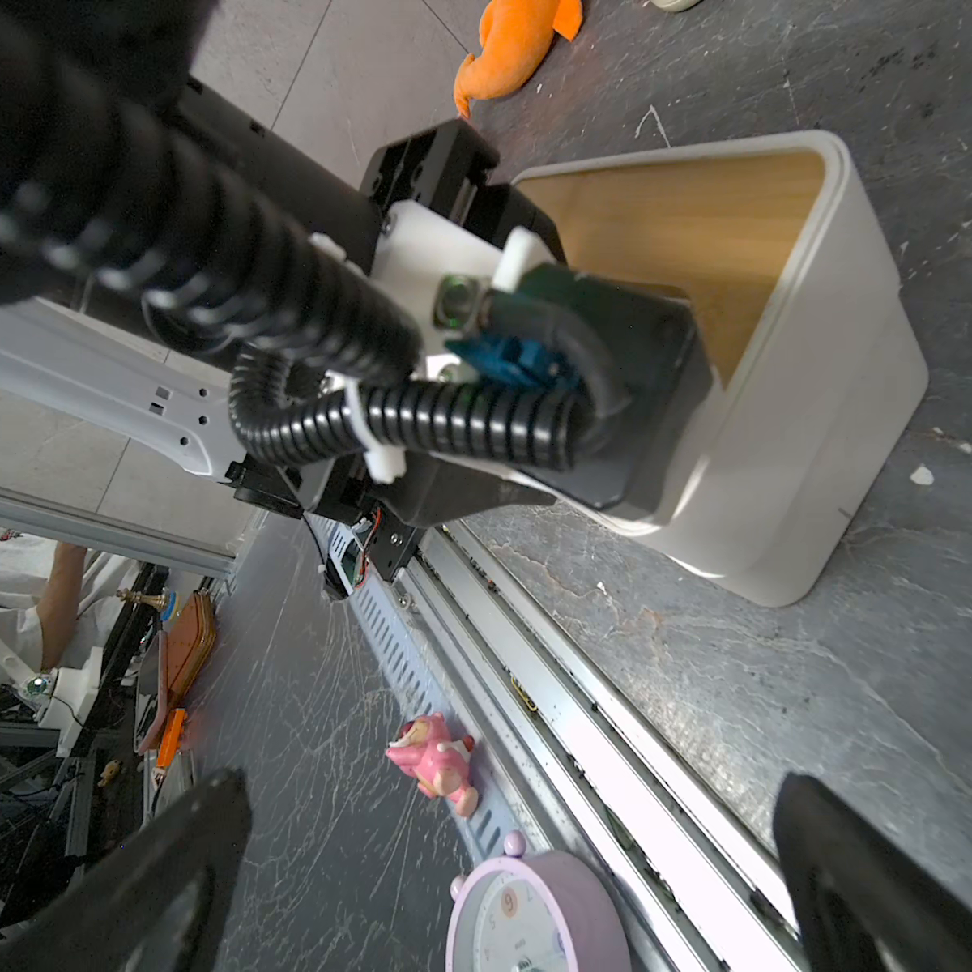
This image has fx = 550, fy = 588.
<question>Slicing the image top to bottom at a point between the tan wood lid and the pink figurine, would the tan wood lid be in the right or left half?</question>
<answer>right</answer>
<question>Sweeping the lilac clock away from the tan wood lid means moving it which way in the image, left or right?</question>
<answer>left</answer>
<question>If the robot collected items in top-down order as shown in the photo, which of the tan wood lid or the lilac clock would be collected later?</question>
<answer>the lilac clock</answer>
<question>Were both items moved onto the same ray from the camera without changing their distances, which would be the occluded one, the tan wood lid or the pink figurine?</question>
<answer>the pink figurine</answer>
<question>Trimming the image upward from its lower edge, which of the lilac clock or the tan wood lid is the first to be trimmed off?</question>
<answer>the lilac clock</answer>
